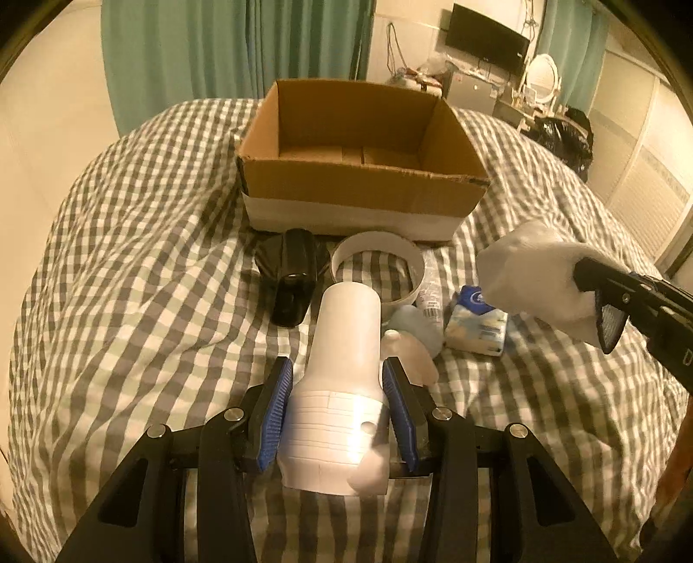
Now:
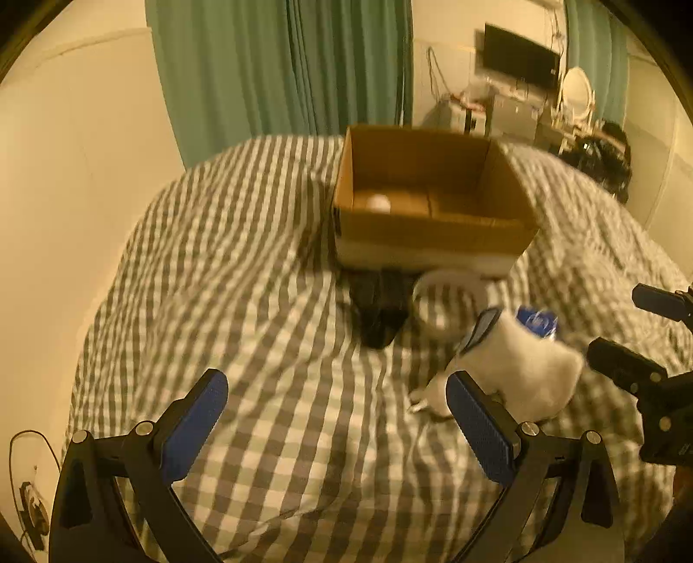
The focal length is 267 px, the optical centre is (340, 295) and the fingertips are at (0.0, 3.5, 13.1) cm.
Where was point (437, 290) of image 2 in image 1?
[365, 257]
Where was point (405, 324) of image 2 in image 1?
[323, 297]
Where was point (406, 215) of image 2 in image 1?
[325, 165]
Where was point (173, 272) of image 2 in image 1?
[84, 250]
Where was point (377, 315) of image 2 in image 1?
[278, 284]
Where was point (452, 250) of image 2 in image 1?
[384, 210]
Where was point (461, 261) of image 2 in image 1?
[394, 223]
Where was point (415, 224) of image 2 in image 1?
[337, 177]
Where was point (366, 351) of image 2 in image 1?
[275, 329]
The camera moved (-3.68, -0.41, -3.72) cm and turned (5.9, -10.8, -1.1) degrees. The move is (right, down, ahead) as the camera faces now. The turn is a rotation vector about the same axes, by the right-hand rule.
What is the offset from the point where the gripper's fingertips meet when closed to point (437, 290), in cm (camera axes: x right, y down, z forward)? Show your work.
In image 1: (365, 257)
Lens distortion: too large to triangulate
Depth by eye ≈ 28.7 cm
Right of the camera ≈ 10.9 cm
Down from the camera ≈ -0.5 cm
From the fingertips = (right, down, depth) − fingertips = (10.9, -0.5, 28.7) − (0.0, 3.5, 13.1) = (10.9, -4.0, 15.6) cm
Between the fingers? no
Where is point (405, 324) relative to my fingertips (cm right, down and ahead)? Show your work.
In image 1: (323, 297)
Lens distortion: small
Corrected for the turn = (323, 297) rotated by (-5.9, 10.8, 1.1) degrees = (373, 325)
Shift in x = 373 − 405 = -32 px
Pixels from centre = 373 − 340 = 33 px
Depth = (focal length × move right − pixels from centre × move ahead) / shift = (267 × (-3.68) − 33 × (-3.72)) / (-32) = (-982.56 − (-122.76)) / (-32) = -859.8 / (-32) = 26.9 cm
Right of the camera ≈ 6.7 cm
Down from the camera ≈ 3.0 cm
From the fingertips = (right, down, depth) − fingertips = (6.7, 3.0, 26.9) − (0.0, 3.5, 13.1) = (6.7, -0.5, 13.8) cm
Between the fingers? no
